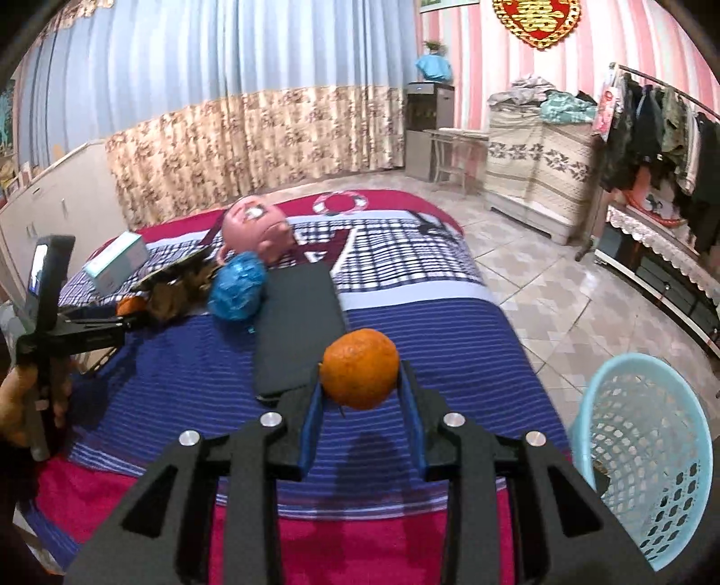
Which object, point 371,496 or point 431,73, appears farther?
point 431,73

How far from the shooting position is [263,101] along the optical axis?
5.993 feet

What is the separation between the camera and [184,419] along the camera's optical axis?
16.8cm

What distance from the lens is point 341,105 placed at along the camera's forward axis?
2.193 meters

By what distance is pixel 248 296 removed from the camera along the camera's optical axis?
0.747 feet

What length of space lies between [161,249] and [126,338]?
0.201m

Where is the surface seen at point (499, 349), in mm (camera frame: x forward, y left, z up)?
(219, -121, -48)

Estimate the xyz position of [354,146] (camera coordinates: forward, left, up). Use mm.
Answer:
(2509, 66, 1503)

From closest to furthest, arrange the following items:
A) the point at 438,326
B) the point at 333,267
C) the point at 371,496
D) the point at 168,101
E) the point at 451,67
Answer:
the point at 371,496 → the point at 438,326 → the point at 333,267 → the point at 168,101 → the point at 451,67

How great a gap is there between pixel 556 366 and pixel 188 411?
3.380 ft

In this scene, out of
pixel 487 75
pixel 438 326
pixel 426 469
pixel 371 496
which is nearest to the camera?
pixel 426 469

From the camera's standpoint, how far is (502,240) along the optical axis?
5.015ft

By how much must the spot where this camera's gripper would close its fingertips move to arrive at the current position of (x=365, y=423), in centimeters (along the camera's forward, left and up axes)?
(4.6, -0.2, -5.1)

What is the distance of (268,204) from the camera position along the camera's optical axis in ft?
1.049

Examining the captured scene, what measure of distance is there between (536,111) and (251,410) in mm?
2011

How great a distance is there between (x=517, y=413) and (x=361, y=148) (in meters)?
2.862

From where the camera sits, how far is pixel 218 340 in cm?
23.6

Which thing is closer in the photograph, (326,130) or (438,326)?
(438,326)

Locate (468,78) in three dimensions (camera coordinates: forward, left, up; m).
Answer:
(1.888, -1.018, 2.069)

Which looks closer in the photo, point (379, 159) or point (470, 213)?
point (470, 213)

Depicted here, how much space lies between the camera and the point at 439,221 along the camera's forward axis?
0.422m

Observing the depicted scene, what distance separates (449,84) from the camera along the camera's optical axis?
6.683 feet

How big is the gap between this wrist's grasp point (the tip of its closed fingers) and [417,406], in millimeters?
48

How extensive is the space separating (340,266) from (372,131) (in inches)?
106.53

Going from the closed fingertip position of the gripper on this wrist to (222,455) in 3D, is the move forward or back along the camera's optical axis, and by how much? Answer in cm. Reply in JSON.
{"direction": "back", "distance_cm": 6.7}

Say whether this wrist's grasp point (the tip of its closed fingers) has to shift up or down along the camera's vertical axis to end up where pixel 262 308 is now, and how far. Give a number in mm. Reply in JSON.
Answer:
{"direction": "up", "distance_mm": 24}

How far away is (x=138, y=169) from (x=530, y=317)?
9.208 feet
